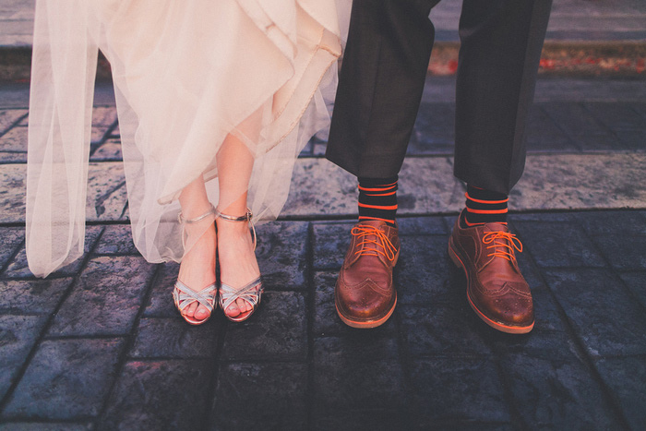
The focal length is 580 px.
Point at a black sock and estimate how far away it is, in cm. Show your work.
Location: (377, 199)
Edges: (375, 178), (381, 220)
Span in the image = sqrt((381 - 375)^2 + (220 - 178)^2) = 42 px
True span ≈ 7.9 cm
Depth = focal length * true span / span in the image = 580 * 7.9 / 42 = 109.1 cm
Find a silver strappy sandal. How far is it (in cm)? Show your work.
Location: (188, 293)
Edges: (194, 324), (196, 217)
Span in the image = sqrt((196 - 194)^2 + (324 - 217)^2) = 107 px
True span ≈ 18.7 cm
Depth = focal length * true span / span in the image = 580 * 18.7 / 107 = 101.4 cm
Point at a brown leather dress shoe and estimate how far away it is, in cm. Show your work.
Location: (493, 275)
Edges: (461, 214), (520, 333)
Span in the image = sqrt((520 - 461)^2 + (333 - 214)^2) = 133 px
True span ≈ 23.5 cm
Depth = focal length * true span / span in the image = 580 * 23.5 / 133 = 102.5 cm
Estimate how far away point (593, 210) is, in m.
1.321
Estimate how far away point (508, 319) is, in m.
0.984
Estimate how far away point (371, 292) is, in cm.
101.1
